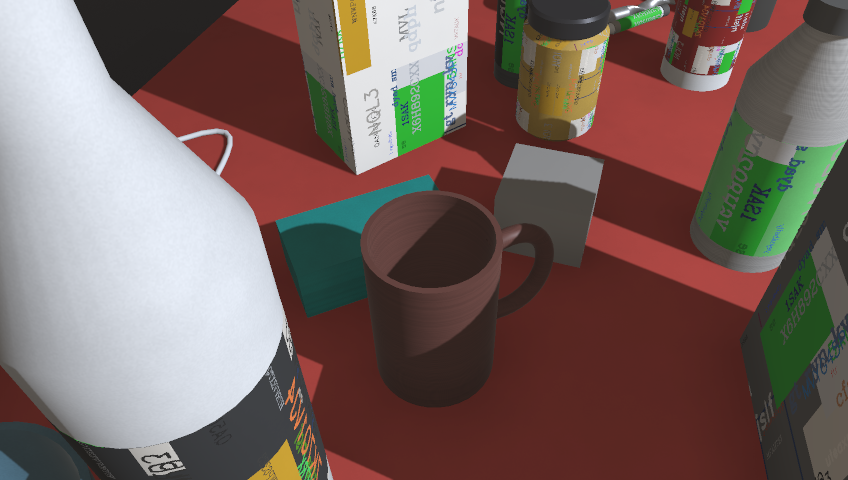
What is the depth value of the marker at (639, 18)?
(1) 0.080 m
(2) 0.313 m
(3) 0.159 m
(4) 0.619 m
4
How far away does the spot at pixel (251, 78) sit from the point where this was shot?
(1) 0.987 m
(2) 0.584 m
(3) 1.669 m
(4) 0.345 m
2
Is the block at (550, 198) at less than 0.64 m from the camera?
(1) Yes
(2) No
1
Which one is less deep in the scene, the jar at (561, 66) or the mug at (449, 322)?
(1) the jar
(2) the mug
2
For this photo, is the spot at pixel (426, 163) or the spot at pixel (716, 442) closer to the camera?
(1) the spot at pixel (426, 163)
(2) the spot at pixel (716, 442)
2
